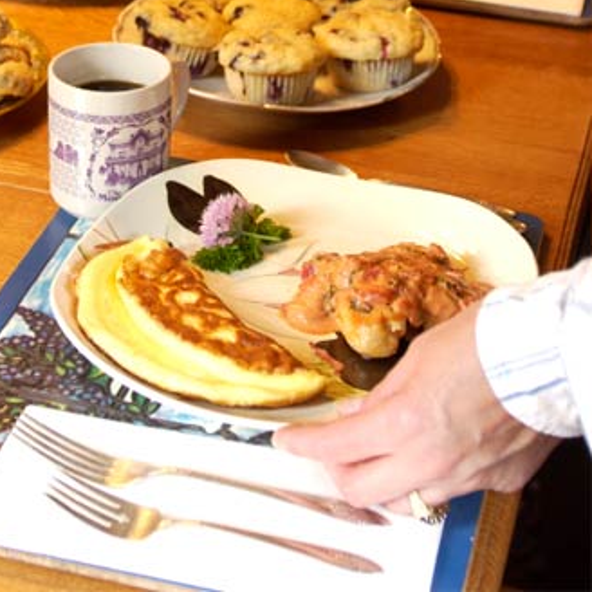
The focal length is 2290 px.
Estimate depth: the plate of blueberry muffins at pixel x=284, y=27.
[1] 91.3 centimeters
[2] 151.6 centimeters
2
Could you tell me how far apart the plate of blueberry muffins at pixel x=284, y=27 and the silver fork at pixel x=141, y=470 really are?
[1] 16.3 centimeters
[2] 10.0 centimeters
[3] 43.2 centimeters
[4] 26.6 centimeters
3
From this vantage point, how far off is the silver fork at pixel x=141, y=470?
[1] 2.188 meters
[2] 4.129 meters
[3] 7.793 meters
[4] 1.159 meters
4
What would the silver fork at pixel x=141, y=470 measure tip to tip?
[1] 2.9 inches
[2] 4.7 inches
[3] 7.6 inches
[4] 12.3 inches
3
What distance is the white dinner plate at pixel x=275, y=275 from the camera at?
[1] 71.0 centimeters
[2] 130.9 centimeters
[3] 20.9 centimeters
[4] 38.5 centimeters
2
